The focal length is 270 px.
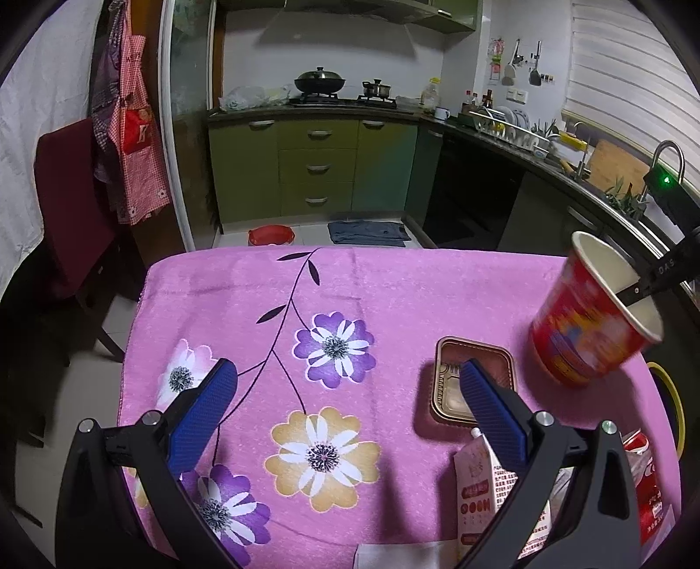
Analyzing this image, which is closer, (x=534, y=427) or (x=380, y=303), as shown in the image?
(x=534, y=427)

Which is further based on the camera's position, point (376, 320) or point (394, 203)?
point (394, 203)

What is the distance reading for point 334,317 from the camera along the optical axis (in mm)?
229

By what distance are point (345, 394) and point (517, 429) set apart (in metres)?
0.137

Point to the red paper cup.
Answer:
(590, 315)

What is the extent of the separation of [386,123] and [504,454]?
1717mm

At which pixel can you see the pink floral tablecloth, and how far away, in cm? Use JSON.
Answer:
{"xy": [393, 288], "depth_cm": 25.4}

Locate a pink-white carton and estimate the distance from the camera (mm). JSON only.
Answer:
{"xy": [476, 489], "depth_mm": 107}

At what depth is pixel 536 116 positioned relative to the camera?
107.8cm

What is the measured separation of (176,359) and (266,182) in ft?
4.989

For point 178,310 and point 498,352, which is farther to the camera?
point 178,310

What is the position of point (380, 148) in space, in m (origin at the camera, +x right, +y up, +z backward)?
(0.204, 0.866, -1.512)

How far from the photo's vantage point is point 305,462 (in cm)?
14.4

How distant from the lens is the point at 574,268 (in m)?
0.165

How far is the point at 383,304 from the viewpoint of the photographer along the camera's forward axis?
241mm

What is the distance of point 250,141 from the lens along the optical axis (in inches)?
50.91

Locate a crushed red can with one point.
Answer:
[643,472]

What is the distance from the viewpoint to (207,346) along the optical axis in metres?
0.198

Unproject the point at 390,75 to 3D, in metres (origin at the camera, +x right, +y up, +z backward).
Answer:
(0.337, 1.648, -1.600)

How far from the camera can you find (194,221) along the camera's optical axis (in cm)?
111.4

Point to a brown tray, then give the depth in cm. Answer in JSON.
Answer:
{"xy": [450, 387], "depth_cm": 19.1}

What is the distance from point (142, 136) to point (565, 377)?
1.198 meters
